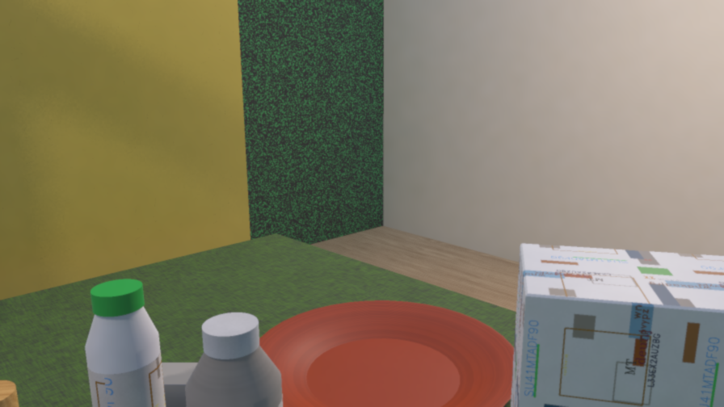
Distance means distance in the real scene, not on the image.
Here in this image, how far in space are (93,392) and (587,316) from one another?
0.973 ft

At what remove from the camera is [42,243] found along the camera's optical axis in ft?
2.406

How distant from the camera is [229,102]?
35.33 inches

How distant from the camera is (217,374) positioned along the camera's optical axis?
0.939 ft

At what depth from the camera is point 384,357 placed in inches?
18.97

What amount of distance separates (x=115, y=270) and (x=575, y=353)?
75.2 cm

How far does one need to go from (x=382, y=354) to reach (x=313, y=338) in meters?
0.066

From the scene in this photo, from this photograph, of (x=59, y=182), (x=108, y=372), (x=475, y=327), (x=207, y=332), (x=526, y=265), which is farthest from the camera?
(x=59, y=182)

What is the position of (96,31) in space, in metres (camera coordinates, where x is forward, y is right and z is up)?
(0.740, -0.358, 0.233)

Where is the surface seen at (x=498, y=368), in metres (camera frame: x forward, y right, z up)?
(0.438, 0.109, -0.132)

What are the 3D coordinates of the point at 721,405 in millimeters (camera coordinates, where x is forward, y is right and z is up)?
(193, 126, -71)

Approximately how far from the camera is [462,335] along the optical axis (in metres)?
0.499

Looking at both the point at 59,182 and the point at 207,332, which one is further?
the point at 59,182

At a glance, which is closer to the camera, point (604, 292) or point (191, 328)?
point (604, 292)

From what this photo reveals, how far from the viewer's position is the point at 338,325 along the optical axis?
0.526 meters

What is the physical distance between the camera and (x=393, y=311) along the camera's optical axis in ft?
1.787

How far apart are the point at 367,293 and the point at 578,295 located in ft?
1.470

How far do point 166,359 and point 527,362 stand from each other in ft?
1.233

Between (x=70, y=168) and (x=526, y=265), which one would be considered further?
(x=70, y=168)

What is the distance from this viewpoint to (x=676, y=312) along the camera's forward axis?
19.0 centimetres

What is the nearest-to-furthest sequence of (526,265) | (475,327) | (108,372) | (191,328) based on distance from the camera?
(526,265) < (108,372) < (475,327) < (191,328)

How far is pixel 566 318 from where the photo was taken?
200mm

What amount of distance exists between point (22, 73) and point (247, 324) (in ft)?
1.903
